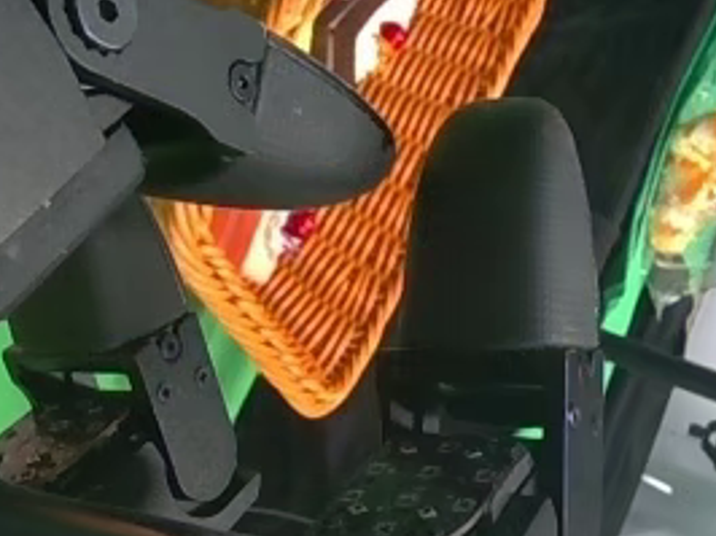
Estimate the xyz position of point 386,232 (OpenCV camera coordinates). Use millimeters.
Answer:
(13, -15, 469)

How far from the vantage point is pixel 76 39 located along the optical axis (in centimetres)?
11.1

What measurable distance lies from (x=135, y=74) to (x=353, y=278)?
34.6cm

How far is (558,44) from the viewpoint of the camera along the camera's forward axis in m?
0.99

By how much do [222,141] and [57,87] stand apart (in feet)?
0.09

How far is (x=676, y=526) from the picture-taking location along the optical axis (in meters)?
1.46

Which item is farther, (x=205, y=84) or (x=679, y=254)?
(x=679, y=254)

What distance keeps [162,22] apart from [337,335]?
0.33 m

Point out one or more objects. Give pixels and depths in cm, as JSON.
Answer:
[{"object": "basket", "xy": [380, 28], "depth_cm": 50.6}]

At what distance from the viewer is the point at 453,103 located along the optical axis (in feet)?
1.64

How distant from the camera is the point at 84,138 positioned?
0.364 ft

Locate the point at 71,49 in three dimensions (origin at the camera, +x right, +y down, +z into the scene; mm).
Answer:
(-29, -22, 111)

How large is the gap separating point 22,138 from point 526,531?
74 millimetres

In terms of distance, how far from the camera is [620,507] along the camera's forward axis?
1.22 meters

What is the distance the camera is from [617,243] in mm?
924

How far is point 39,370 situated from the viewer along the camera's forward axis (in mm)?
168
